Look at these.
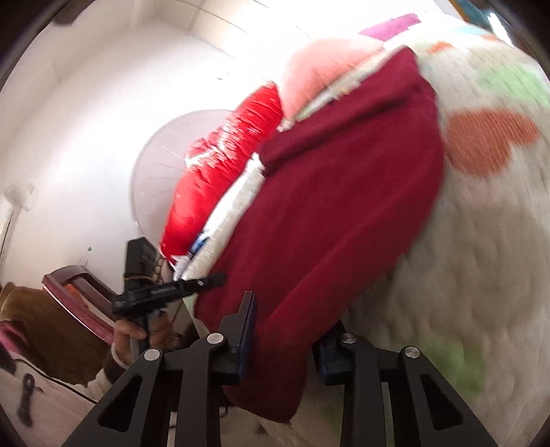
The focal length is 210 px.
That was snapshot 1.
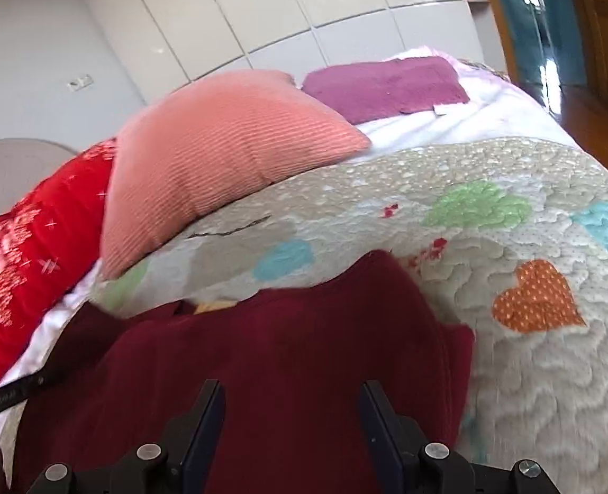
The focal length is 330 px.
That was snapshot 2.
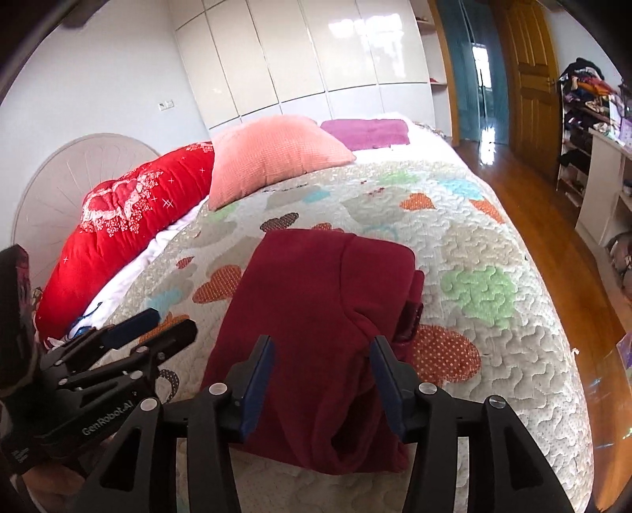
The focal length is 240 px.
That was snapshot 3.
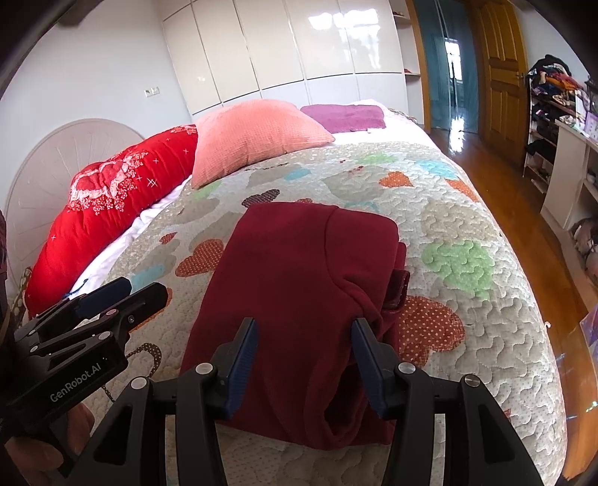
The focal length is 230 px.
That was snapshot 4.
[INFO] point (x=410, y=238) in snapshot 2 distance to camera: 24.8 cm
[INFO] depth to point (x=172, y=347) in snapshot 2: 21.7 cm
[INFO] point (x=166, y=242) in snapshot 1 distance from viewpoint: 71.7 cm
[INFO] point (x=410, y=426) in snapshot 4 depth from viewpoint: 4.7 cm
